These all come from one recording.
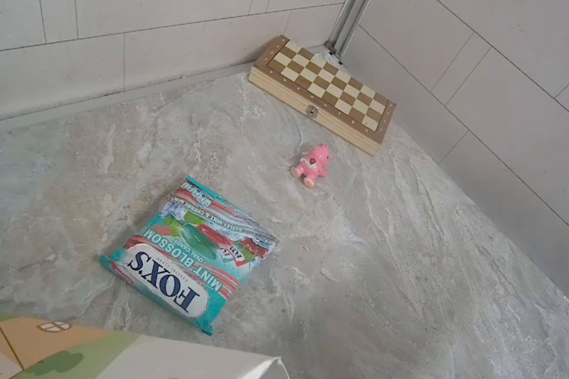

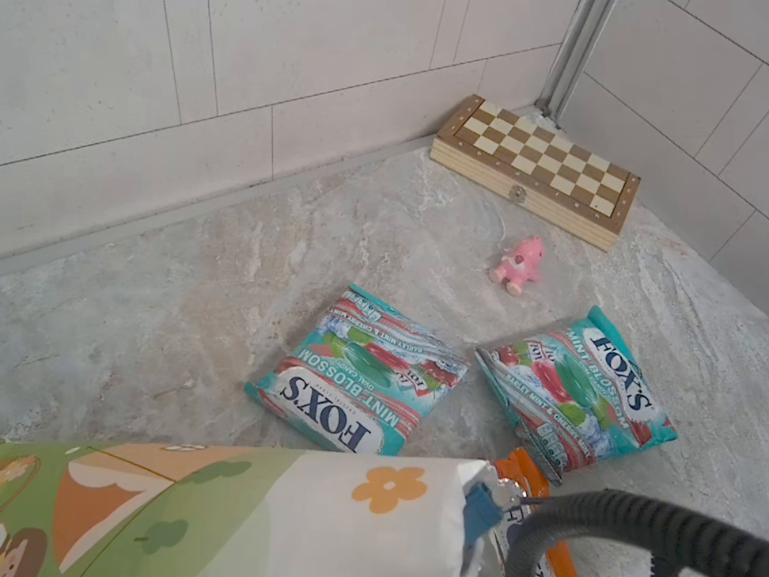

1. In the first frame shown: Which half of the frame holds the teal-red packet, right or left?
left
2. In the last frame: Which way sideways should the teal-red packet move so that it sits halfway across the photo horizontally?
left
